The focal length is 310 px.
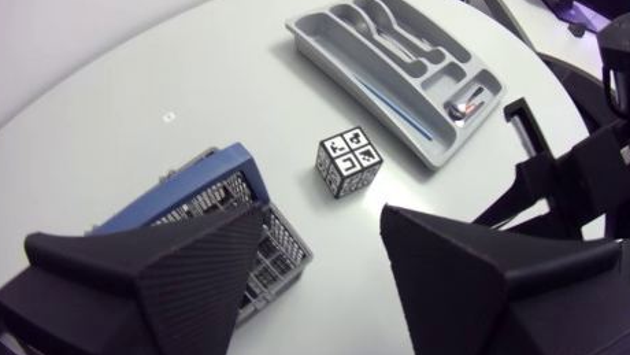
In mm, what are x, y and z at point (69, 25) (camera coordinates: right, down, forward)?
(-487, -271, 409)

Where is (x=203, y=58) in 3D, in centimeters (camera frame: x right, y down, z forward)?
(-20.8, -21.4, 51.5)

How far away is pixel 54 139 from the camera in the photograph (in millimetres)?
406

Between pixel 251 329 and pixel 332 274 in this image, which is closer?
pixel 251 329

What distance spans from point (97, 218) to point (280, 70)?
1.265 feet

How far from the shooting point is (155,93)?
0.468 meters

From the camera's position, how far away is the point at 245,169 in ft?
0.687

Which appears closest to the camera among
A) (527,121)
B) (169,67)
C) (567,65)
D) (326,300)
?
(527,121)

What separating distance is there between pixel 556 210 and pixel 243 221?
7.95 inches

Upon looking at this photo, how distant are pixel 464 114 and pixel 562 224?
1.232ft

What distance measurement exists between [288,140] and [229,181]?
186 mm

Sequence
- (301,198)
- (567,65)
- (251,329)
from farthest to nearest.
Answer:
(567,65), (301,198), (251,329)

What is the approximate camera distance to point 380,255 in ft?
1.263

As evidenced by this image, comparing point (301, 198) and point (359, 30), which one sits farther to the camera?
point (359, 30)

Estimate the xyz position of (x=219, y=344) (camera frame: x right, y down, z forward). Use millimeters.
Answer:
(-27, 49, 78)

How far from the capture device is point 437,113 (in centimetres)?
45.6

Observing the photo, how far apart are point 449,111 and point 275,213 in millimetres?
375

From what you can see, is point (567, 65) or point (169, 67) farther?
point (567, 65)

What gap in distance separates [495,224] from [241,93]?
16.48 inches

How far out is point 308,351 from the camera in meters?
0.325

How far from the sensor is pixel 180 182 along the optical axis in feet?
0.579

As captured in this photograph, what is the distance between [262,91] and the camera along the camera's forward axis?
0.490m

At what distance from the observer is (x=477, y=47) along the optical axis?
0.614 m
